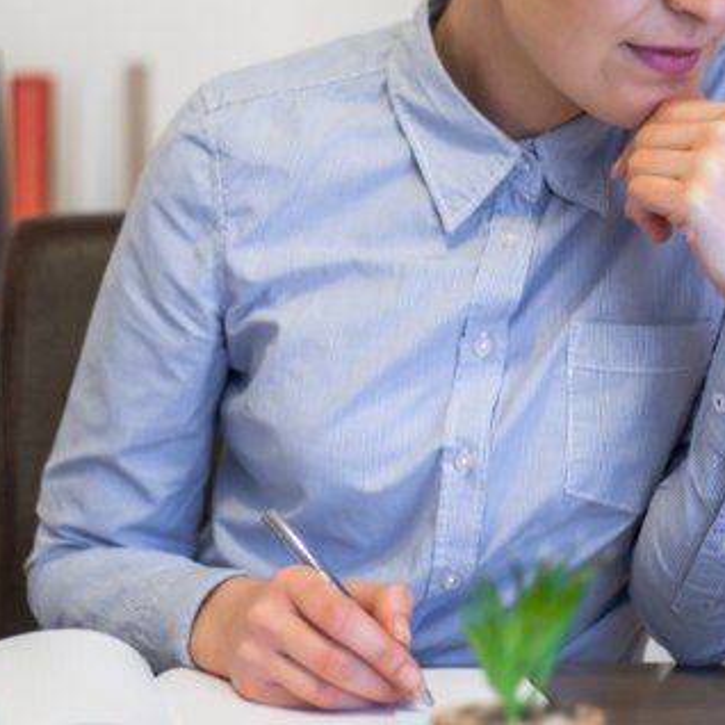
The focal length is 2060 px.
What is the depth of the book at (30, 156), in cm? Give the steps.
Edges: (32, 70), (29, 219)
Real size ≈ 22.8 cm
Apparent size = √((32 − 29)² + (219 − 70)²) = 149 px
Depth = focal length × real size / apparent size = 2060 × 22.8 / 149 = 315.2 cm
